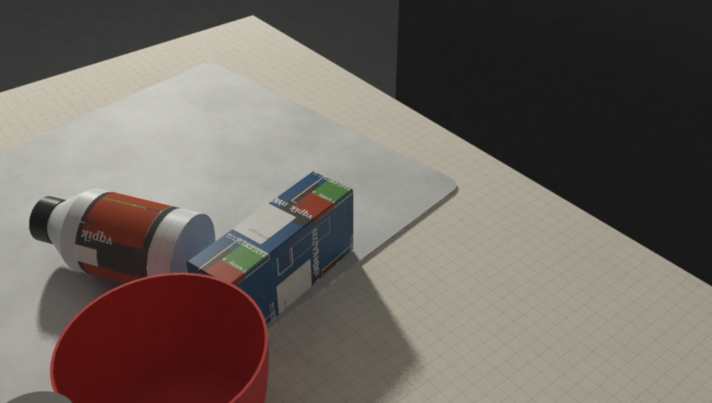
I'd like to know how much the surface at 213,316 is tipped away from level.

approx. 83 degrees

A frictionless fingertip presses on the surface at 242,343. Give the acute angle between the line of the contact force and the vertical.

approx. 80 degrees

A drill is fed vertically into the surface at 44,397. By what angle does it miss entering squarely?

approx. 0 degrees

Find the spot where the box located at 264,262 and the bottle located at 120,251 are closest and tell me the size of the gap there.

approx. 15 mm

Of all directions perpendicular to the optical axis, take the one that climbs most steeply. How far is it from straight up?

approx. 38 degrees

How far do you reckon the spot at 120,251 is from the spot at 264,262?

approx. 90 mm

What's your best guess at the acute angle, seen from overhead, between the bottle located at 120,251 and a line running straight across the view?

approx. 20 degrees

